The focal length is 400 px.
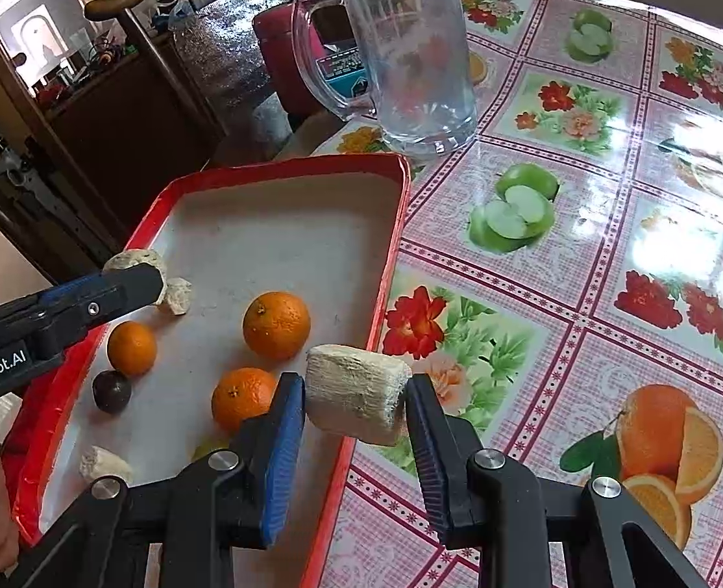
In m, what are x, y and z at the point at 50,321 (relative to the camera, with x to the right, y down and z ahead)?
(-0.103, 0.010, 0.103)

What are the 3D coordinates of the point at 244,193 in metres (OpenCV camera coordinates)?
(-0.090, -0.076, 0.290)

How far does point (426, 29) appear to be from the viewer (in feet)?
0.684

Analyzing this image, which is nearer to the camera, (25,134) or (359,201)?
(359,201)

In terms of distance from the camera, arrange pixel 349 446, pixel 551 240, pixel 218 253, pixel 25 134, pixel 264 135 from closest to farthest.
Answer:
pixel 349 446 → pixel 551 240 → pixel 218 253 → pixel 264 135 → pixel 25 134

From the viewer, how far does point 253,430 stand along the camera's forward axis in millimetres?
90

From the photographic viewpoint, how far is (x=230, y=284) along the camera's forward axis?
0.250m

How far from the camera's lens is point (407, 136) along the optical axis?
10.80 inches

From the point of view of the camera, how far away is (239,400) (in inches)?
6.51

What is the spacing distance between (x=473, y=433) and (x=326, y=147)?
0.937ft

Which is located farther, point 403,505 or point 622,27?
point 622,27

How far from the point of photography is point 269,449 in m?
0.082

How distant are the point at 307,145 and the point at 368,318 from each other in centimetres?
20.1

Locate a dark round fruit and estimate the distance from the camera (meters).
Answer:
(112, 390), 0.202 meters

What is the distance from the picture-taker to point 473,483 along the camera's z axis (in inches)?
2.92

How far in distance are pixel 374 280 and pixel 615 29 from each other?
361 mm

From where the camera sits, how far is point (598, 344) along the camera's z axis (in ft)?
0.557

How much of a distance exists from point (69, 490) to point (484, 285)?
0.946 ft

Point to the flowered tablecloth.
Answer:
(570,251)
